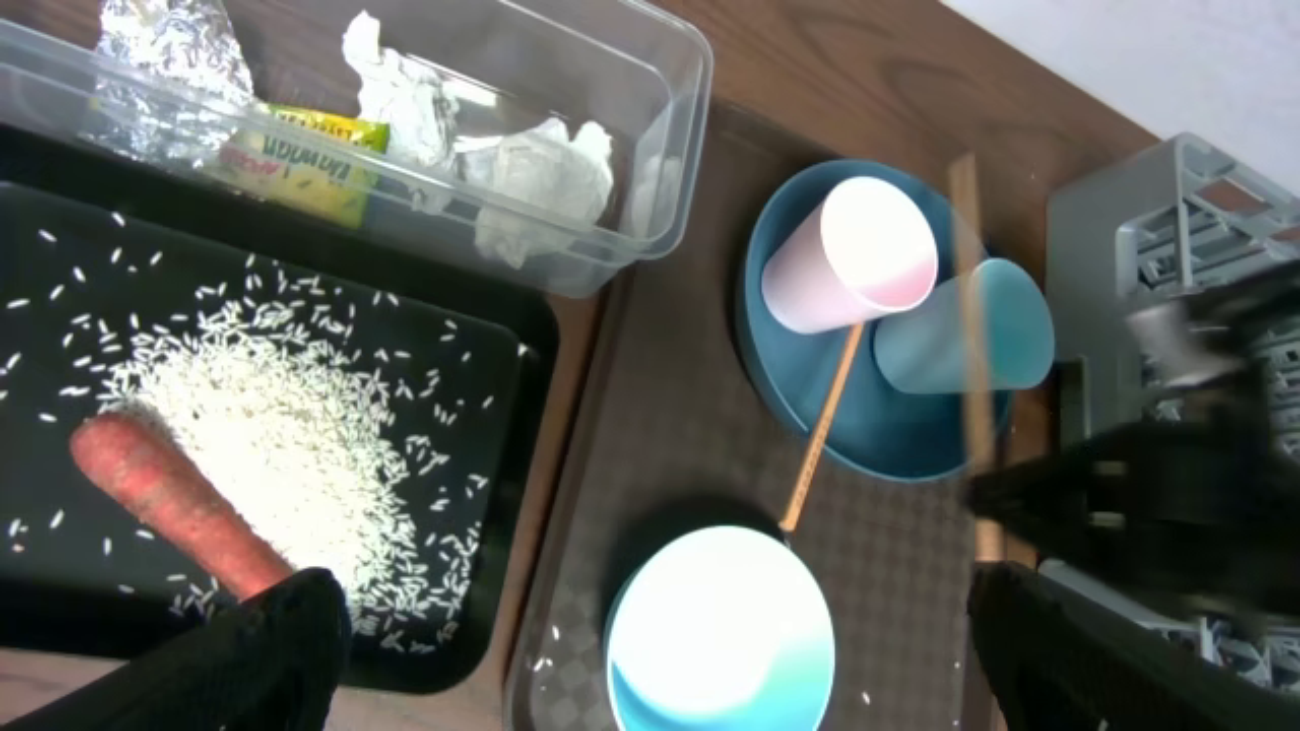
Can you measure the pink cup located at (850, 273) to the brown tray located at (683, 457)?
(A) 137 mm (B) 259 mm
A

need width of the pink cup
(A) 96 mm (B) 48 mm
A

